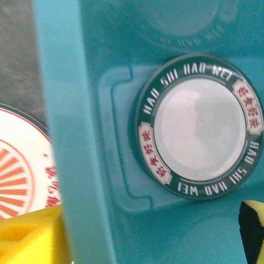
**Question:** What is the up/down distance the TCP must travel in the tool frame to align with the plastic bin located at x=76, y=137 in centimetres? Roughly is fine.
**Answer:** Up: 4 centimetres.

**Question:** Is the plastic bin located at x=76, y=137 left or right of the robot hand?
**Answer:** Left.

